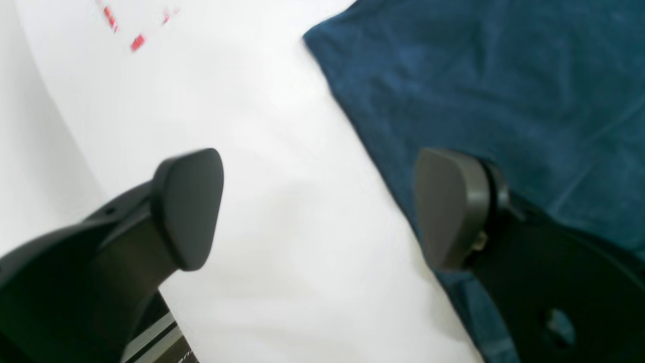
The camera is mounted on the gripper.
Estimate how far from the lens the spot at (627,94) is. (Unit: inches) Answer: 5.1 inches
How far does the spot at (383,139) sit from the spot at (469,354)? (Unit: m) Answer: 0.166 meters
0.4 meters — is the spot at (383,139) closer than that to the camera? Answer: Yes
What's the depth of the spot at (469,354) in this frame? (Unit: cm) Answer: 20.0 centimeters
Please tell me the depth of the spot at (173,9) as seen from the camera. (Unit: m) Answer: 0.232 meters
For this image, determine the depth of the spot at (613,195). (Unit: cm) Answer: 14.0 centimeters
